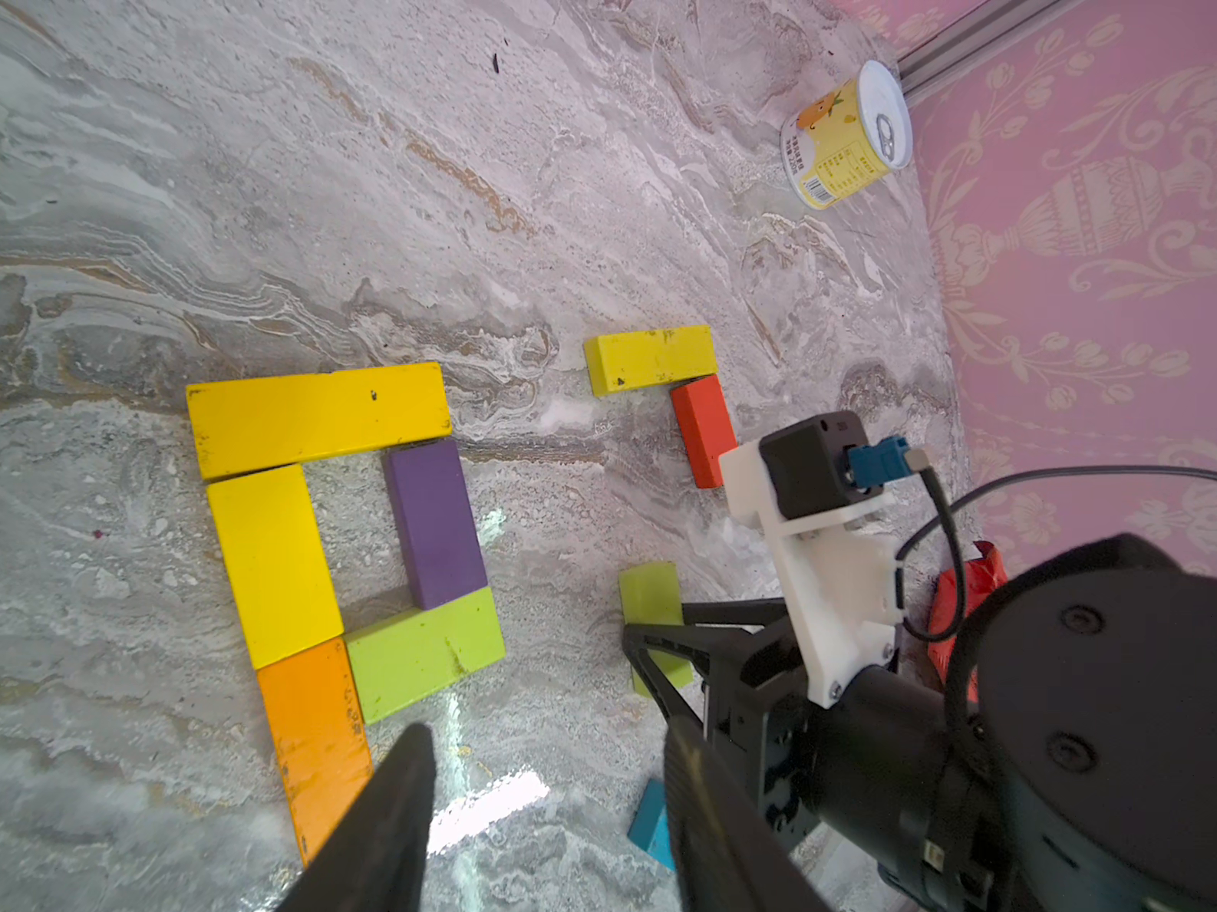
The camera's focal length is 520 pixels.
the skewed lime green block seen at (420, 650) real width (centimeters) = 3
